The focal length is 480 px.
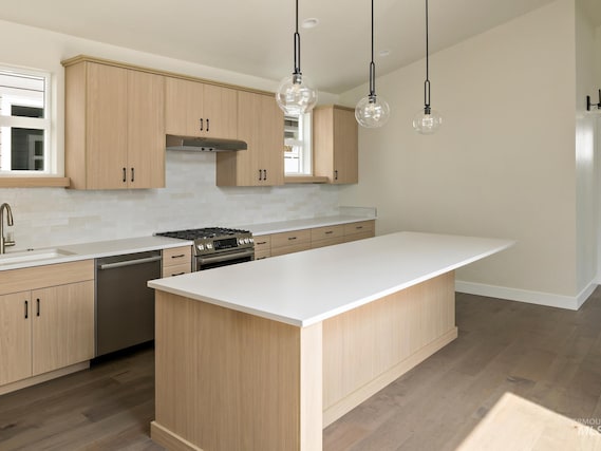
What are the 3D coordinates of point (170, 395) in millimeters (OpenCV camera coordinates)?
(-688, 901, 2515)

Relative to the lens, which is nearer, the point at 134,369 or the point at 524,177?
the point at 134,369

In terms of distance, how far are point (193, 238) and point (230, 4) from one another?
1.99 meters

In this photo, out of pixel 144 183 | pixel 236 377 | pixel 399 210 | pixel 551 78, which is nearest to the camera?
pixel 236 377

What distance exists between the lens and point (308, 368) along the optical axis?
2.03m

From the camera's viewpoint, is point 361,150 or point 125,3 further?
point 361,150

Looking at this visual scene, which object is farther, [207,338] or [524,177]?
[524,177]

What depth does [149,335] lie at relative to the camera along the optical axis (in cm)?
390

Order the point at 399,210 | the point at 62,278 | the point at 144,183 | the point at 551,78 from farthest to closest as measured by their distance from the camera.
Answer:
the point at 399,210
the point at 551,78
the point at 144,183
the point at 62,278

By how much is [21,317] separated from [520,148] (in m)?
5.15

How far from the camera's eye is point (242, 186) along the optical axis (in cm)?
534

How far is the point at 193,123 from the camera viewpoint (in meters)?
4.46

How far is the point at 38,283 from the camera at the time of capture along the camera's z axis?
125 inches

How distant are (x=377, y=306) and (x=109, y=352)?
2.07 metres

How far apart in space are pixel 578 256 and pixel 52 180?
206 inches

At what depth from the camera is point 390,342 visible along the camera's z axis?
3.34 meters

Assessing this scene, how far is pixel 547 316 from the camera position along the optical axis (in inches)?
198

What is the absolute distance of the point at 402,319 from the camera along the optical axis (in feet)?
11.4

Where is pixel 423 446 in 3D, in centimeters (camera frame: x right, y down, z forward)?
(65, 117, 255)

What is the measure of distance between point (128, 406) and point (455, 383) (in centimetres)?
218

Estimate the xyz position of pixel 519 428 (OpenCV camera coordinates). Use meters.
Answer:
(1.24, 1.15, 2.74)

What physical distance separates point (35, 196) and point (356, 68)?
396 cm

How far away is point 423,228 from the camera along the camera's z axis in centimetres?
633
